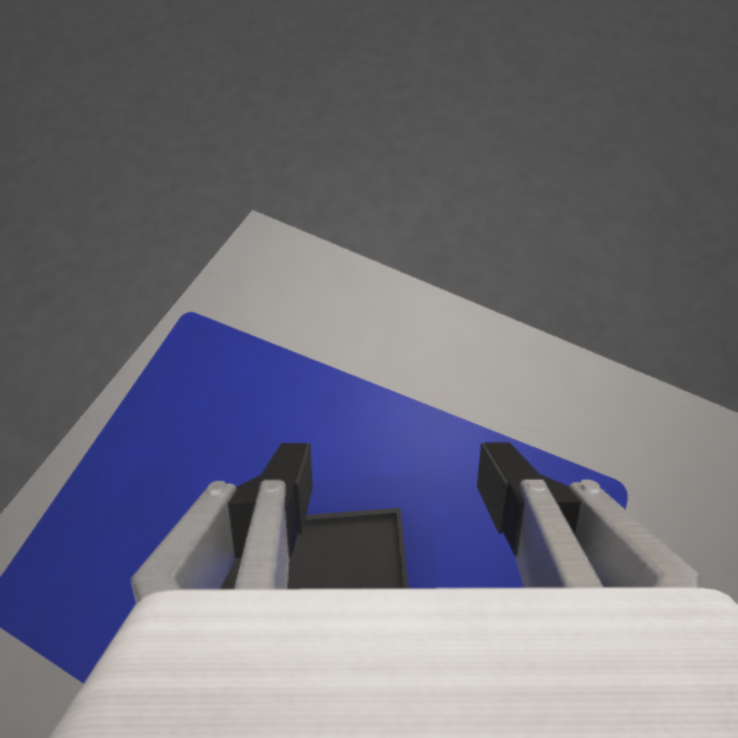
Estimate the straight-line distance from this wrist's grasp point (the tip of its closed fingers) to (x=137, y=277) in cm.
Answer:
155.2

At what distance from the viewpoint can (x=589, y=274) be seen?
1.29m

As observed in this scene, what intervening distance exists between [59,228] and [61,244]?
0.08m

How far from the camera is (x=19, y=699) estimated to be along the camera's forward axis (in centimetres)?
34.8

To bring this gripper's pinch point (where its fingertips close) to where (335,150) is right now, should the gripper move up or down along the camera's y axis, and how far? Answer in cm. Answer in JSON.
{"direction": "up", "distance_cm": 93.3}

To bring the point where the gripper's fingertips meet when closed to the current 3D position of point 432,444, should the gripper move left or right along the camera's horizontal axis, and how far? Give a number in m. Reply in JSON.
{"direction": "right", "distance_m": 0.060}

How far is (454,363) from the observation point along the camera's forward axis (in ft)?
1.47

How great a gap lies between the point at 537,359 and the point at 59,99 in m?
2.48

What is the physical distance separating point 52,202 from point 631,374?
6.739 feet

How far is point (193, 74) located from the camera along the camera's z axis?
5.959 ft

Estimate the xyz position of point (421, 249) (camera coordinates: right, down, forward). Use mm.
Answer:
(186, -426, 1364)

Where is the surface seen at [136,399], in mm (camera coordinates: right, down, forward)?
(-275, 37, 452)

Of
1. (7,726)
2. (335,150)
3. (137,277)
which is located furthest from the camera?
(335,150)

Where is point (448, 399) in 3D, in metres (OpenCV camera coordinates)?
(0.090, 0.035, 0.433)

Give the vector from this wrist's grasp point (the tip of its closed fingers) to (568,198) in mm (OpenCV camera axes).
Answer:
(731, -667, 1278)

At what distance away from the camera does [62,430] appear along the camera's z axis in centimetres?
118.1

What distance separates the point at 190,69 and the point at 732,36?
8.160ft

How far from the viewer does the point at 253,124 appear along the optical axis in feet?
5.45

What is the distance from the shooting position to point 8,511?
41.2cm

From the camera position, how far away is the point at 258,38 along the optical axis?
74.63 inches

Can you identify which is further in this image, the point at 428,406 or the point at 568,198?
the point at 568,198

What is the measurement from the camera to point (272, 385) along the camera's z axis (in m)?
0.45

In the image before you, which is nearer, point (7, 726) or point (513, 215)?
point (7, 726)

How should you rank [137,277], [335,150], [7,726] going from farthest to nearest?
[335,150]
[137,277]
[7,726]

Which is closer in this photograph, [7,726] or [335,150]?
[7,726]

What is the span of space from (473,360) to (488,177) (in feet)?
4.28

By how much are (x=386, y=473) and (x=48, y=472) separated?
377 mm
